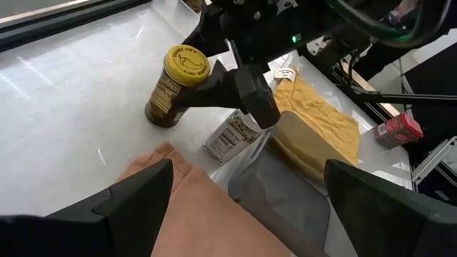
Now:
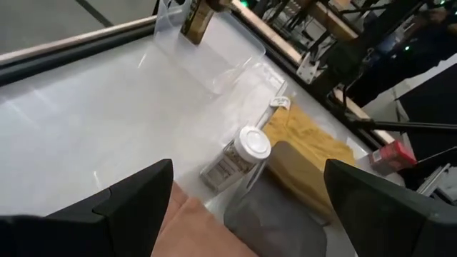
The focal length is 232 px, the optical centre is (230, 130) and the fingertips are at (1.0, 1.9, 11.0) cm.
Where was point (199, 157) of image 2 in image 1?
[202, 126]
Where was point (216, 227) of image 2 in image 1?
[221, 198]
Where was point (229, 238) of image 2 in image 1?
[234, 208]
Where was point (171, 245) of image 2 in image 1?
[178, 212]
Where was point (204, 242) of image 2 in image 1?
[209, 211]
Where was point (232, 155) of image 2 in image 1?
[236, 124]
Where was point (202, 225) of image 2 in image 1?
[207, 195]
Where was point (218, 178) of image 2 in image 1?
[222, 148]
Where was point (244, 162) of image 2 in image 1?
[249, 131]
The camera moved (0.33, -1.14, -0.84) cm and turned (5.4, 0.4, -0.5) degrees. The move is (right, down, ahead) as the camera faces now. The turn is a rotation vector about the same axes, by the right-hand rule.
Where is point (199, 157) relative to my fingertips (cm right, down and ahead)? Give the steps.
In image 1: (202, 126)
Lens distortion: small
With the camera's turn undone = (202, 126) rotated by (-5.4, -0.4, 0.5) degrees = (200, 148)
Parallax in y = 148 - 157 = -9 px, too small to triangulate
Depth by eye: about 35.5 cm
Right of the camera = (x - centre x) * depth / focal length = (199 - 230) * 35.5 / 232 = -4.7 cm
Down from the camera = (y - centre y) * depth / focal length = (157 - 130) * 35.5 / 232 = 4.1 cm
Offset = (right, down, depth) - fingertips = (-4.7, 4.1, 35.5) - (1.0, 1.9, 11.0) = (-5.7, 2.2, 24.5) cm
Would the fingertips close on that exact spot? no
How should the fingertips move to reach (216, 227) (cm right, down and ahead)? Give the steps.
In image 1: (221, 198)
Lens distortion: small
With the camera's turn undone = (221, 198) rotated by (-5.4, -0.4, 0.5) degrees = (218, 222)
Parallax in y = 222 - 227 = -5 px, too small to triangulate
Depth by eye: about 29.1 cm
Right of the camera = (x - centre x) * depth / focal length = (216 - 230) * 29.1 / 232 = -1.8 cm
Down from the camera = (y - centre y) * depth / focal length = (227 - 130) * 29.1 / 232 = 12.2 cm
Offset = (right, down, depth) - fingertips = (-1.8, 12.2, 29.1) - (1.0, 1.9, 11.0) = (-2.8, 10.3, 18.1) cm
Would the fingertips close on that exact spot? no
